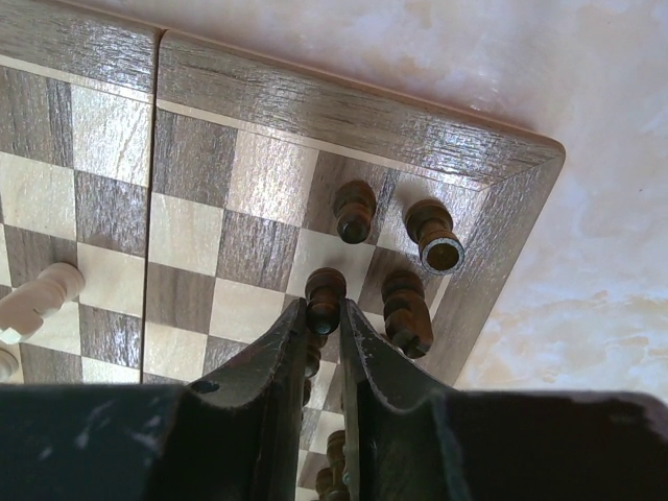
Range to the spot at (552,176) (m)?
0.145 meters

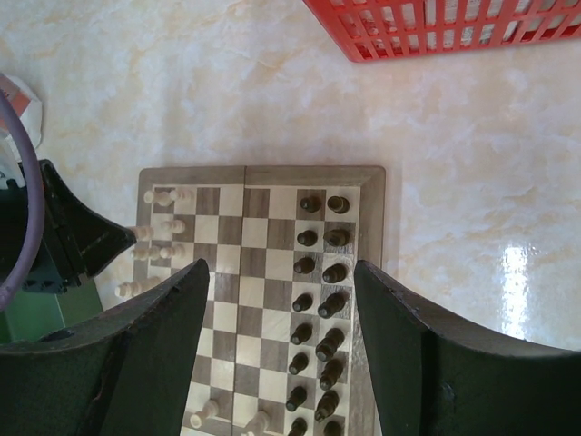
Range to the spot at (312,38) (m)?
0.385 meters

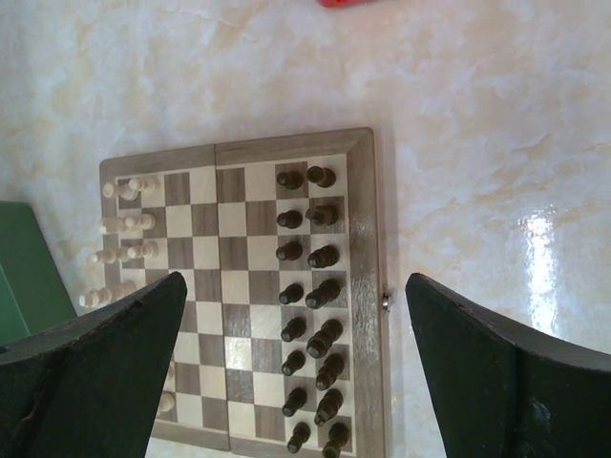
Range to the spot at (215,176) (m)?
0.343 meters

